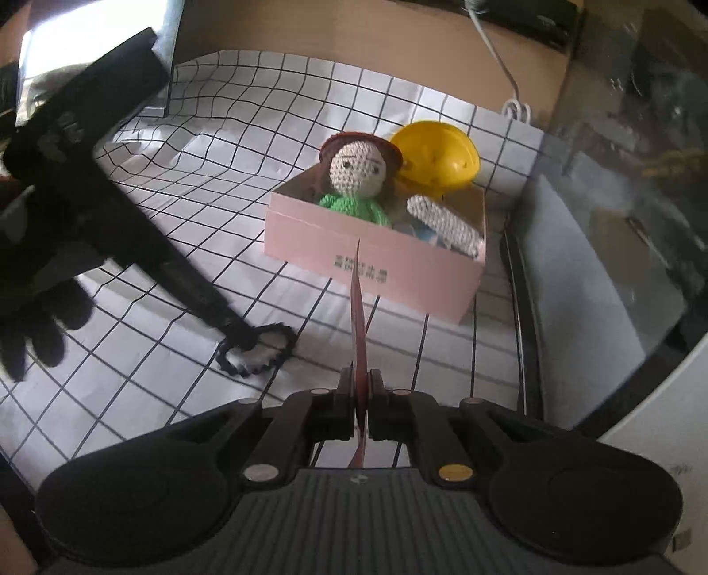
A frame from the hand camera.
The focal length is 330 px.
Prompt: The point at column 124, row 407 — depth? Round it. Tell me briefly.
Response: The camera is separated from the point at column 124, row 407 by 0.17 m.

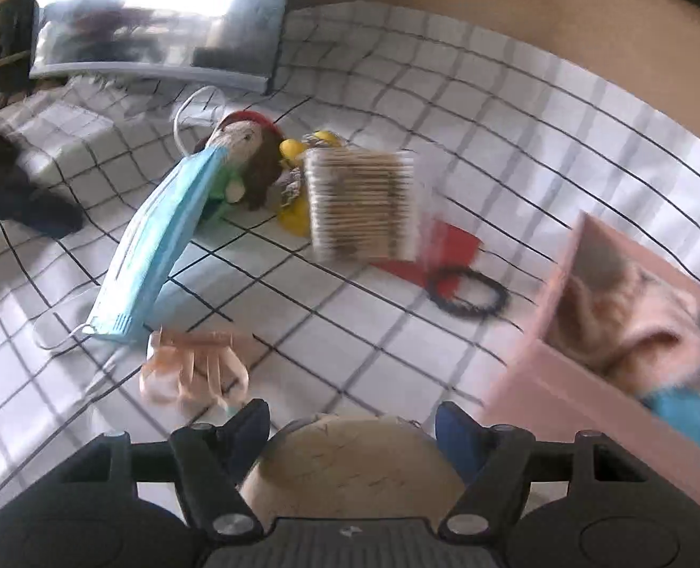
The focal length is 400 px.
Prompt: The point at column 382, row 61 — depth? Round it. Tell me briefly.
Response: The camera is separated from the point at column 382, row 61 by 0.38 m.

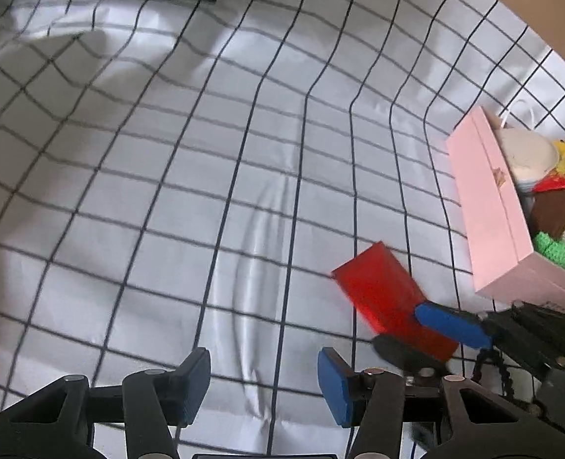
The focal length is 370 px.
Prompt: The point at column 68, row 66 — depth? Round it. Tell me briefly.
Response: The camera is separated from the point at column 68, row 66 by 0.25 m.

